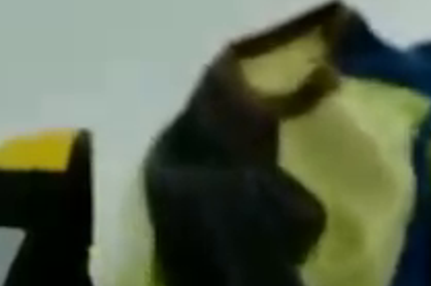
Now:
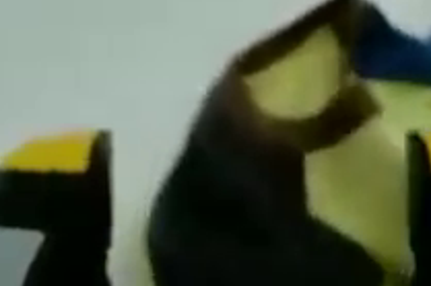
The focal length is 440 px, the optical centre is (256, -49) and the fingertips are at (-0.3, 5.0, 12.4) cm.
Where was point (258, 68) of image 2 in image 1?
[253, 55]
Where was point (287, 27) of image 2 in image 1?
[280, 25]
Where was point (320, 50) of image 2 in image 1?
[307, 48]
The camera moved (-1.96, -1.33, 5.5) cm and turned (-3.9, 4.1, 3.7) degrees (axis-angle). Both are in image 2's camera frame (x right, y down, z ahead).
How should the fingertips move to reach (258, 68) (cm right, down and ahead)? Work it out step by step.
Match in image 1: (253, 55)
Lens distortion: small
With the camera's turn undone = (253, 55) rotated by (3.9, -4.1, -3.7) degrees = (227, 25)
Disparity in y = 25 - 68 = -43 px
Pixels from centre = 25 - (-49) = 74 px
Depth = (focal length * move down - pixels from centre * move ahead) / disparity = (440 * (-1.33) - 74 * 5.5) / (-43) = (-585.2 - 407) / (-43) = -992.2 / (-43) = 23.1 cm
Right of the camera ≈ 0.1 cm
Down from the camera ≈ 6.3 cm
From the fingertips = (right, down, depth) - fingertips = (0.1, 6.3, 23.1) - (-0.3, 5.0, 12.4) = (0.4, 1.3, 10.7) cm
Between the fingers? no
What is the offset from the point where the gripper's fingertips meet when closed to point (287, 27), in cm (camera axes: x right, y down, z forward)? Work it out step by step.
Match in image 1: (280, 25)
Lens distortion: small
With the camera's turn undone = (280, 25) rotated by (3.9, -4.1, -3.7) degrees = (252, -6)
Disparity in x = 252 - 287 = -35 px
Pixels from centre = 252 - 256 = -4 px
Depth = (focal length * move right - pixels from centre * move ahead) / disparity = (440 * (-1.96) - (-4) * 5.5) / (-35) = (-862.4 - (-22)) / (-35) = -840.4 / (-35) = 24.0 cm
Right of the camera = (x - centre x) * depth / focal length = (287 - 256) * 24.0 / 440 = 1.7 cm
Down from the camera = (y - centre y) * depth / focal length = (27 - (-49)) * 24.0 / 440 = 4.1 cm
From the fingertips = (right, down, depth) - fingertips = (1.7, 4.1, 24.0) - (-0.3, 5.0, 12.4) = (2.0, -0.9, 11.6) cm
Between the fingers? no
